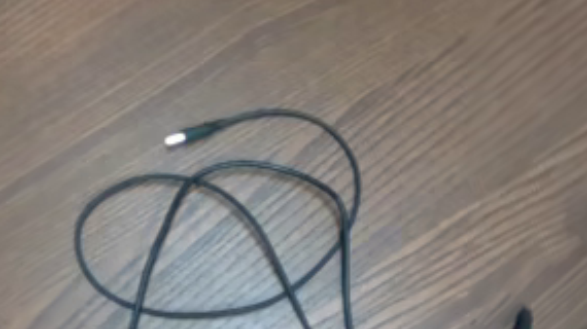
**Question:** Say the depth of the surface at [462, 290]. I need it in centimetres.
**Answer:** Looks like 51.9 cm.

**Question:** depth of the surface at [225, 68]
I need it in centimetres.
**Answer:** The depth is 56.6 cm.

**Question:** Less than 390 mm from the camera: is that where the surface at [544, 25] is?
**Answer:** no

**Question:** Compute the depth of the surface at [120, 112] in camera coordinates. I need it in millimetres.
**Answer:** I'd say 542 mm.

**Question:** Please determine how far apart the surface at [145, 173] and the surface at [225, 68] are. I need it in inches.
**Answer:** I'd say 4.5 in.

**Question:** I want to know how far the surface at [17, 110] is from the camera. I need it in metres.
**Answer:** It's 0.533 m away.

